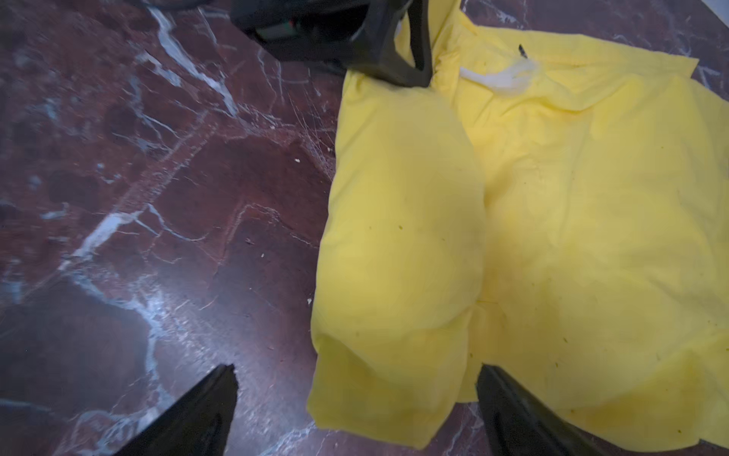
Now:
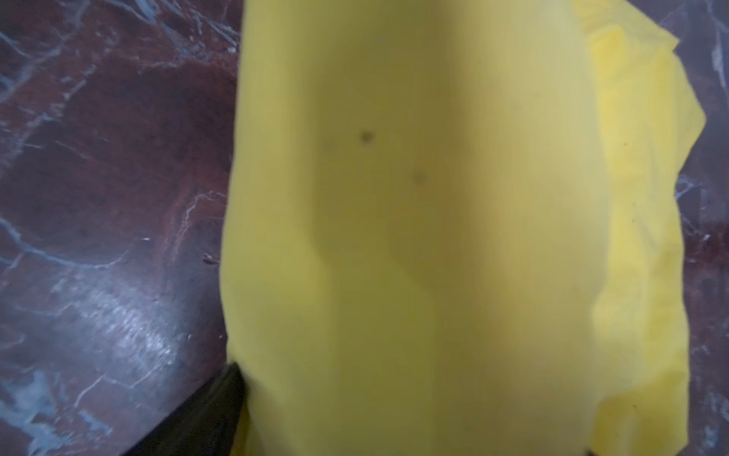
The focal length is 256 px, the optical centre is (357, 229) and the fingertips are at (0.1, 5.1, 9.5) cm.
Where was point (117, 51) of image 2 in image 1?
[217, 132]
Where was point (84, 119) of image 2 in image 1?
[198, 166]
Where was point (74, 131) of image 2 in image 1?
[193, 171]
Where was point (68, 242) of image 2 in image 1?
[182, 226]
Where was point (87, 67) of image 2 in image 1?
[203, 141]
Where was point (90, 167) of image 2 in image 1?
[197, 189]
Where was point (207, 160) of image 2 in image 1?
[254, 186]
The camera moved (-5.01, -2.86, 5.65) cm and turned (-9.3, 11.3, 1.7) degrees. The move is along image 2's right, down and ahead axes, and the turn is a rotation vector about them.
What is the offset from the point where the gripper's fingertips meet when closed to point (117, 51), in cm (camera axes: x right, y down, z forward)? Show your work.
In image 1: (217, 132)
Lens distortion: small, but non-square pixels can throw off triangulation
Depth: about 9.6 cm
Right of the camera: about -9.1 cm
Down from the camera: about -6.3 cm
Offset = (right, down, depth) - fingertips = (-9.1, -6.3, 9.6) - (0.1, 5.1, 9.5) = (-9.2, -11.4, 0.1) cm
Between the fingers? no
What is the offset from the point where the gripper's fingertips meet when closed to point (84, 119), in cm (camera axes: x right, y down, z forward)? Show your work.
In image 1: (198, 166)
Lens distortion: small, but non-square pixels can throw off triangulation
Depth: about 9.3 cm
Right of the camera: about -10.0 cm
Down from the camera: about -3.7 cm
Offset = (right, down, depth) - fingertips = (-10.0, -3.7, 9.3) - (0.1, 5.1, 9.5) = (-10.1, -8.8, -0.2) cm
Between the fingers? no
